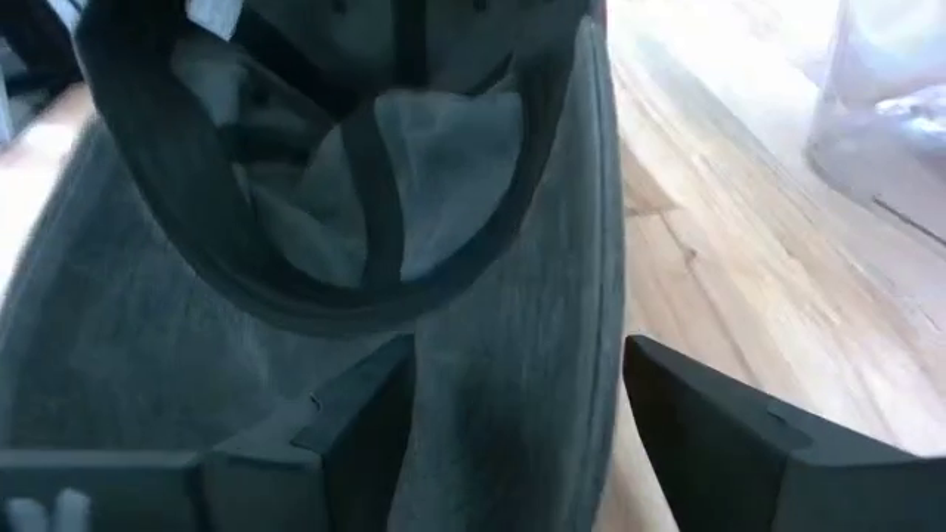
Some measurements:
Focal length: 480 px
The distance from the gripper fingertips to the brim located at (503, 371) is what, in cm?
0.9 centimeters
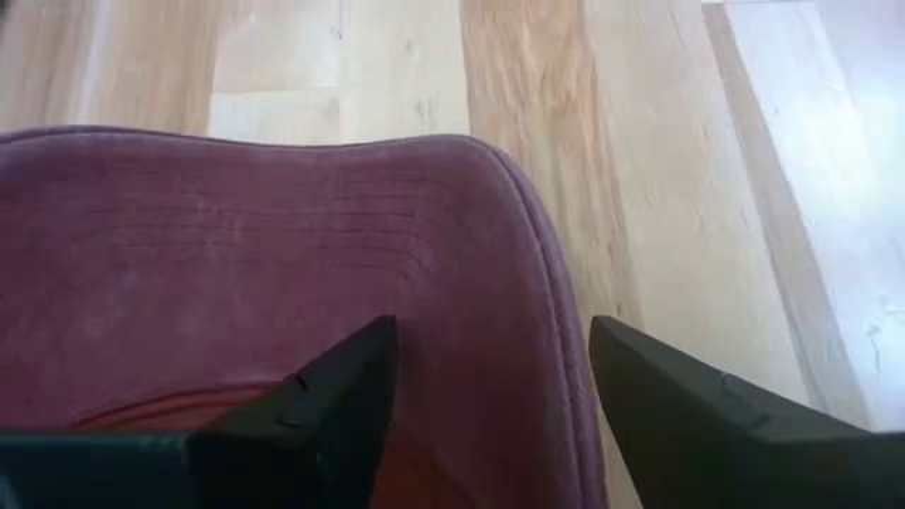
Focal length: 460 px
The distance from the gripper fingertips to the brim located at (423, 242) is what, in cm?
3.3 centimeters
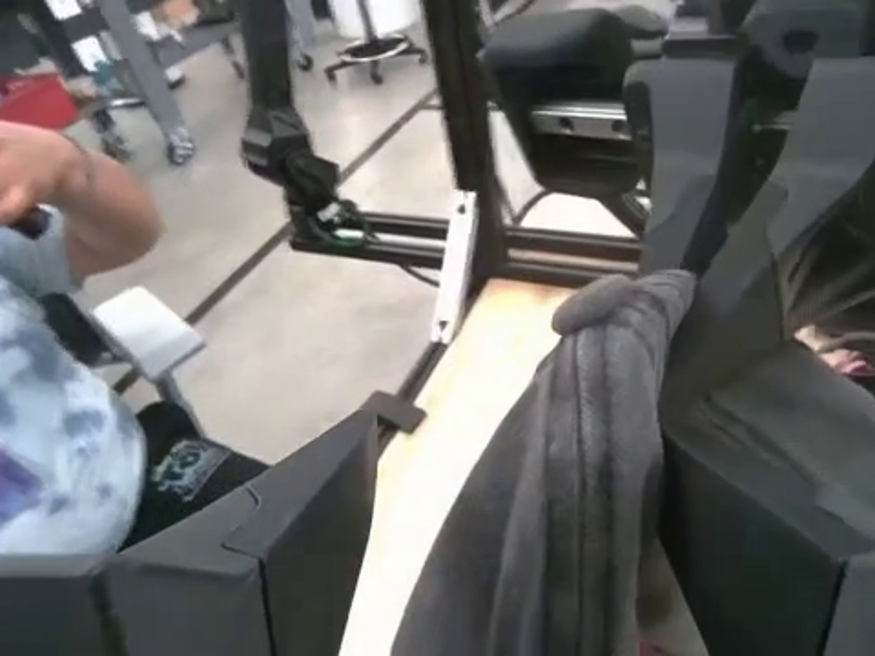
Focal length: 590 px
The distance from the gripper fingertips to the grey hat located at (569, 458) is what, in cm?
1.8 centimeters
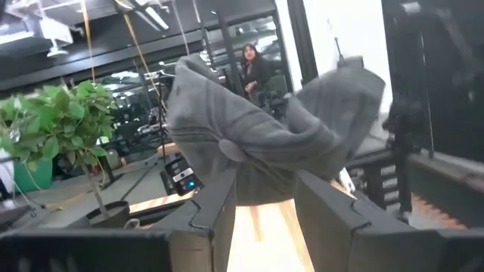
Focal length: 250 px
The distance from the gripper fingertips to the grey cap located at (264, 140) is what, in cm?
4.2 centimeters
